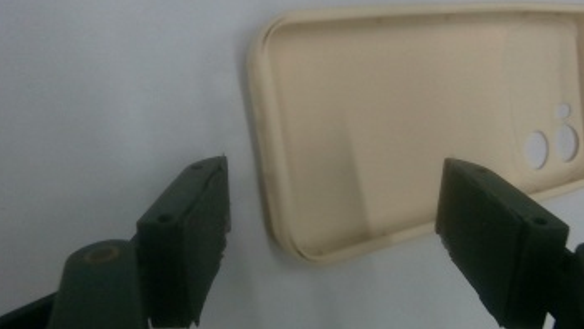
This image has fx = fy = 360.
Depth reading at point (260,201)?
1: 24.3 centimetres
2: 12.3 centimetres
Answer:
2
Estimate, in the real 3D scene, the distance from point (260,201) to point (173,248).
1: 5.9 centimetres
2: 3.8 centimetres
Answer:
1
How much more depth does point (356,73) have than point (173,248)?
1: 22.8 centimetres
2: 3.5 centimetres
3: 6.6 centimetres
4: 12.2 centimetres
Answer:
3
